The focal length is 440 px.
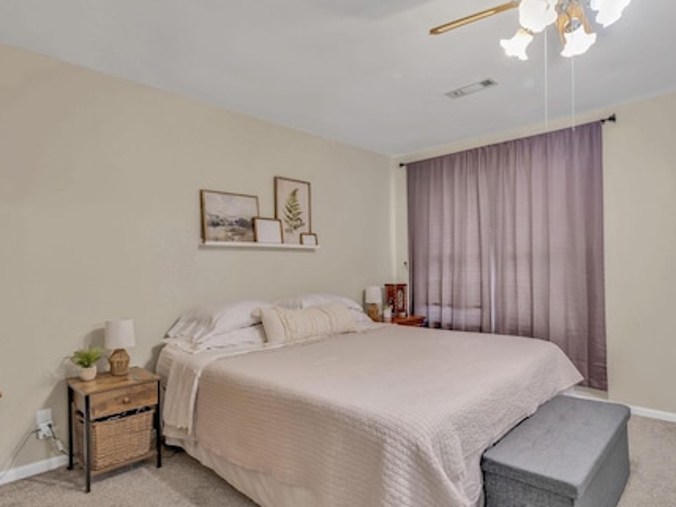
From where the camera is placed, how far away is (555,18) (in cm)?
167

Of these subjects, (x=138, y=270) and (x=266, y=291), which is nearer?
(x=138, y=270)

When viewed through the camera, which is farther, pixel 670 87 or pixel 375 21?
pixel 670 87

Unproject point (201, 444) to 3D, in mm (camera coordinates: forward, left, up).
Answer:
(2493, 781, -1095)

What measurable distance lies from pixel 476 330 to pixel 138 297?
2.91m

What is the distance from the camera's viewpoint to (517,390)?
2.19 m

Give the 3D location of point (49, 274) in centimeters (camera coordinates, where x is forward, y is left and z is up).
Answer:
(259, 170, -12)

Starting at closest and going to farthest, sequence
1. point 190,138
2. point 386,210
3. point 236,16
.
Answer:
point 236,16, point 190,138, point 386,210

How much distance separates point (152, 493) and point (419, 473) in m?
1.58

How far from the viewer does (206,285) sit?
3302 millimetres

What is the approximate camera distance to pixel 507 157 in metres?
3.98

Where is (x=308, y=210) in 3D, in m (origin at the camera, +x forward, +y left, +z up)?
(4.01, 0.26, 0.38)

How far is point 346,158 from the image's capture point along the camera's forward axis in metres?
4.43

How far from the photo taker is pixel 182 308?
10.4 ft

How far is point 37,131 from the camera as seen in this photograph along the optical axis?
101 inches

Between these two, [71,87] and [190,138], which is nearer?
[71,87]

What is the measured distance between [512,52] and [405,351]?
5.75 feet

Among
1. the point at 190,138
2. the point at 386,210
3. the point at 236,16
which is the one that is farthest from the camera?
the point at 386,210

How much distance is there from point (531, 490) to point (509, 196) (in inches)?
107

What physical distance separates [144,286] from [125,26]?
1.57 meters

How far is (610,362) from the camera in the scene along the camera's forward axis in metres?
3.46

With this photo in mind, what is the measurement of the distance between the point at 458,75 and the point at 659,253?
6.60 ft

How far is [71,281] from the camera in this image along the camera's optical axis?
267 centimetres
